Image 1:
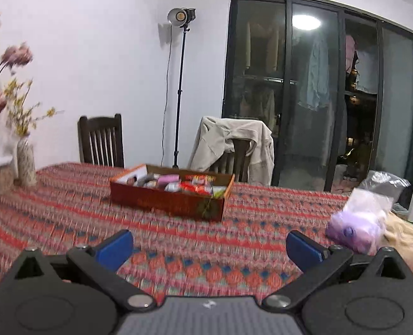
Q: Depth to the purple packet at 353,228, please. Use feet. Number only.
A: 1.5
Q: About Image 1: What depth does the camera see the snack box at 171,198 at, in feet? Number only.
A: 1.9
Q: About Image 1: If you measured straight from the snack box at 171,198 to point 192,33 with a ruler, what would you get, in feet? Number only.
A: 6.3
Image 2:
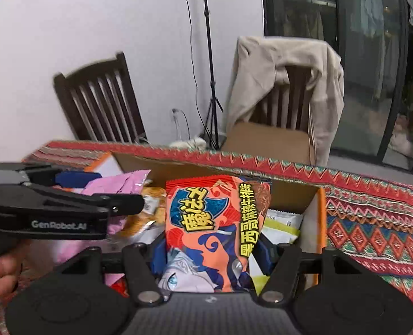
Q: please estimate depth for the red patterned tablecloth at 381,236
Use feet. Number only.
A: 0.7
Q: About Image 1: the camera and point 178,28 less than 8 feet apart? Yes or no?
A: Yes
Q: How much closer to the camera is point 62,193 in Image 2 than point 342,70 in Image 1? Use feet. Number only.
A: 5.8
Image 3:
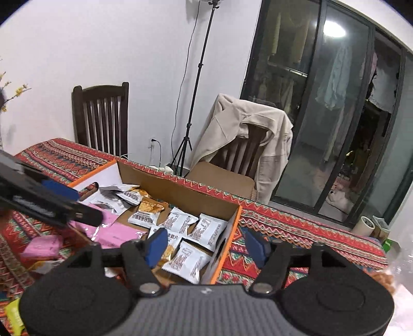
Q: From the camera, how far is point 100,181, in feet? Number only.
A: 1.3
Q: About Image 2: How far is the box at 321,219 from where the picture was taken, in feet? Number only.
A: 0.6
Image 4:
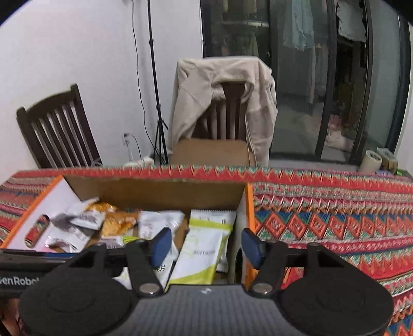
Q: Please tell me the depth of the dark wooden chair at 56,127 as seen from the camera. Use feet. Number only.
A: 2.1
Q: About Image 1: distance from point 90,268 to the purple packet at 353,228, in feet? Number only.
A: 1.8
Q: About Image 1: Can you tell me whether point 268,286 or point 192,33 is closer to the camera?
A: point 268,286
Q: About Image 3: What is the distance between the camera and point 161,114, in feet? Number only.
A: 4.7
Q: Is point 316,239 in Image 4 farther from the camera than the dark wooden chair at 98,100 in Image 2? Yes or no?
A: No
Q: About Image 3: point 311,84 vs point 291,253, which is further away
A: point 311,84
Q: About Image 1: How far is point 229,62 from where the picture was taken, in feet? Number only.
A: 6.7
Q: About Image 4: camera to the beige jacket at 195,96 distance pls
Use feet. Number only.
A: 2.9
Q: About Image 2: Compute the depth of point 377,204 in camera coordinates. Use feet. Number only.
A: 0.9
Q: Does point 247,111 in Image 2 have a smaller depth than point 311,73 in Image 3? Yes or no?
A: Yes
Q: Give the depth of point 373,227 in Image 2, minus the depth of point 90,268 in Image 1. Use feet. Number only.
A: 0.5
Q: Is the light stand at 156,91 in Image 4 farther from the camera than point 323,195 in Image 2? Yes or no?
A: Yes
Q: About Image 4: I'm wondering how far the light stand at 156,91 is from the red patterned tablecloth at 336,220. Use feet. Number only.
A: 4.9
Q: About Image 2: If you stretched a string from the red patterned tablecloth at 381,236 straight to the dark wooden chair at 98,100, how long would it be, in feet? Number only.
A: 3.3
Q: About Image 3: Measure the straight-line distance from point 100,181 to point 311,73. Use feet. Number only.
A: 6.0
